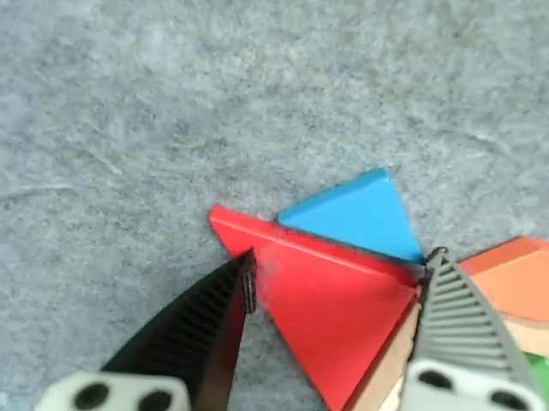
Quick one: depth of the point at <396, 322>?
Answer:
12.9 centimetres
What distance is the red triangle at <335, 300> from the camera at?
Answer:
12.6 centimetres
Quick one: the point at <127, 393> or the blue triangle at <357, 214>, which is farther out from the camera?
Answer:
The blue triangle at <357, 214>
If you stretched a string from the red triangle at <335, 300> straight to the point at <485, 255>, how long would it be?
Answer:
5.0 centimetres
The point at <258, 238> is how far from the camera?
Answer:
11.8 centimetres
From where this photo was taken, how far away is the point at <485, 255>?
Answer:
12.5 centimetres
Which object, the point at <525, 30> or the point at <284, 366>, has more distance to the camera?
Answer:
The point at <284, 366>
